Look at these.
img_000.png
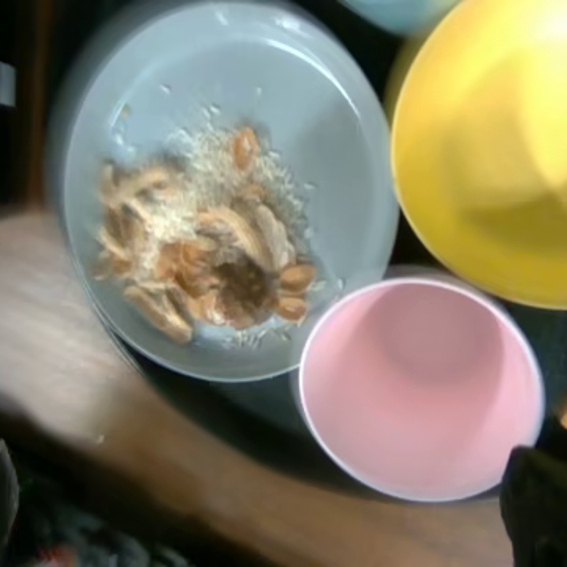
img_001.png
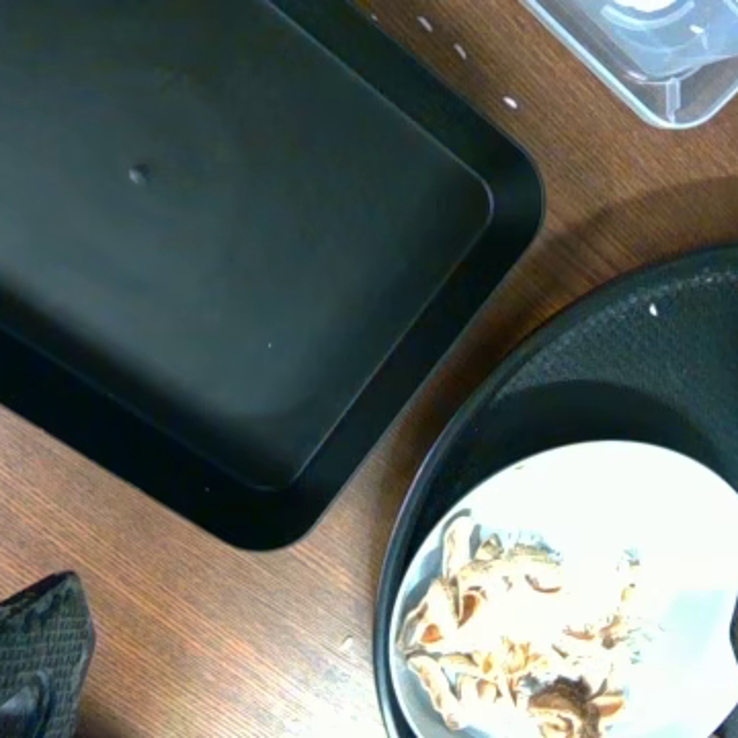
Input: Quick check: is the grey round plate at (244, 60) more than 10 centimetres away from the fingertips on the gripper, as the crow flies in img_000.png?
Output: yes
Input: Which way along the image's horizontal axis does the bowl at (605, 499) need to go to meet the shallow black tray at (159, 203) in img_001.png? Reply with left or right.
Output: left
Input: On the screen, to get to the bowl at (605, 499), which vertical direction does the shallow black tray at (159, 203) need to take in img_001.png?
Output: down
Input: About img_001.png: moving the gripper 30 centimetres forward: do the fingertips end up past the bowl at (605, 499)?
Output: yes
